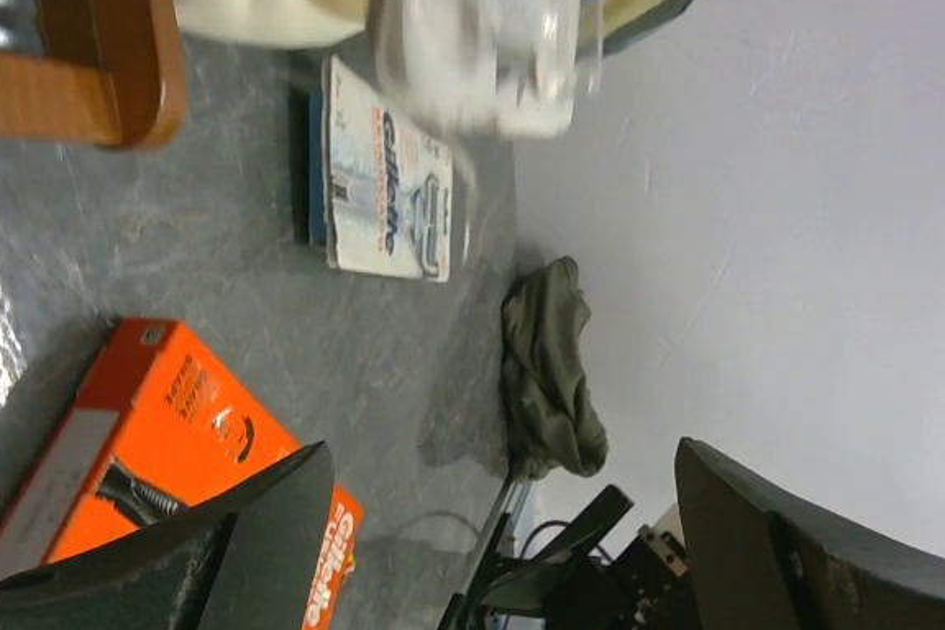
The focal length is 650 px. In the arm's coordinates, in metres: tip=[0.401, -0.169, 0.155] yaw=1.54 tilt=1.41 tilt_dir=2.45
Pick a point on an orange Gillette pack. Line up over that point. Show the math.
Orange Gillette pack: at (163, 429)
Spot straight below the gripper: (18, 441)
Gap right in the picture ≈ 0.031 m
Gap up in the picture ≈ 0.002 m
Picture right, in the arm's axes = (cos(yaw), sin(yaw)) = (cos(1.54), sin(1.54)) = (0.031, 1.000)
Picture up, in the arm's axes = (-sin(yaw), cos(yaw)) = (-1.000, 0.031)
Move = gap right × picture right + gap up × picture up = 0.031 × (0.031, 1.000) + 0.002 × (-1.000, 0.031) = (-0.001, 0.031) m
New position = tip + move = (0.401, -0.169) + (-0.001, 0.031) = (0.400, -0.138) m
Distance to move = √((-0.001)² + 0.031²) = 0.031 m
Lined up to begin with (within 0.02 m)? 0.031 ≥ 0.02, so no
